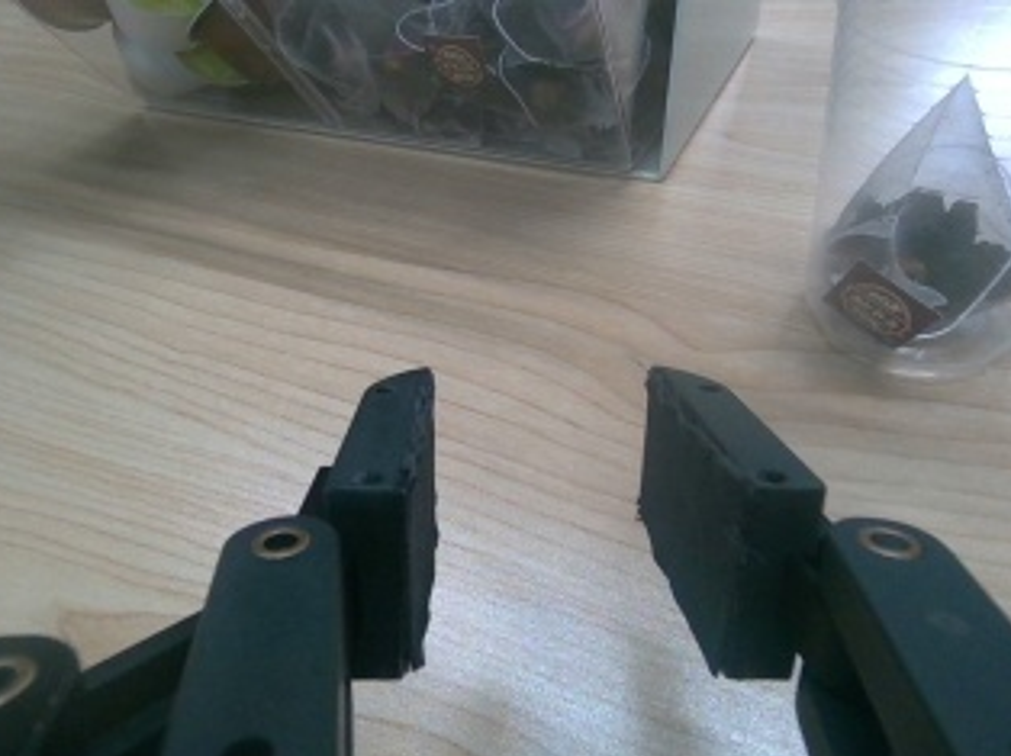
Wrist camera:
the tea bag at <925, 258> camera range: 14.5 centimeters
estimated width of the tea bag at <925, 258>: 4.1 centimeters
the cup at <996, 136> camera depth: 12.1 centimeters
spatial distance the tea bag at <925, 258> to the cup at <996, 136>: 3.0 centimeters
